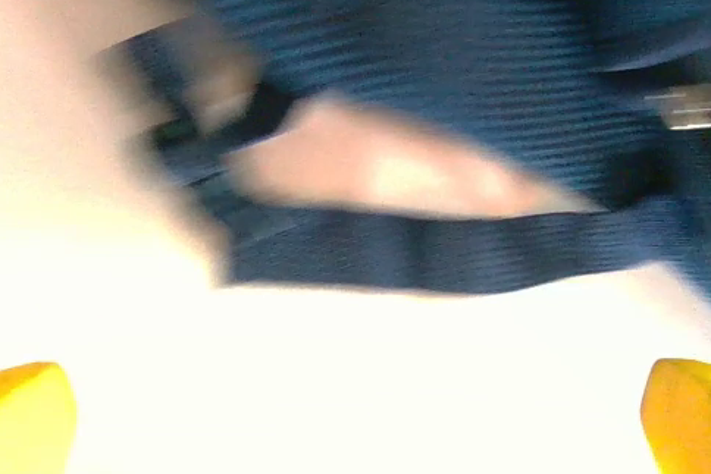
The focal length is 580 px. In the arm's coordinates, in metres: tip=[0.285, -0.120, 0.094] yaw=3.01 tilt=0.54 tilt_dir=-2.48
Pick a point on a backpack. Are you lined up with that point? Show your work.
Backpack: pixel (632, 63)
Where the gripper would land: (257, 281)
Error right in the picture: about 0.094 m
Error up in the picture: about 0.058 m
Picture right, in the arm's axes = (cos(yaw), sin(yaw)) = (cos(3.01), sin(3.01)) = (-0.991, 0.131)
Picture up, in the arm's axes = (-sin(yaw), cos(yaw)) = (-0.131, -0.991)
Move = error right * picture right + error up * picture up = 0.094 * (-0.991, 0.131) + 0.058 * (-0.131, -0.991) = (-0.101, -0.045) m
New position = tip + move = (0.285, -0.120) + (-0.101, -0.045) = (0.184, -0.165) m
Length of the move = sqrt((-0.101)^2 + (-0.045)^2) = 0.111 m
Lined up (within 0.02 m)? 0.111 >= 0.02, so no
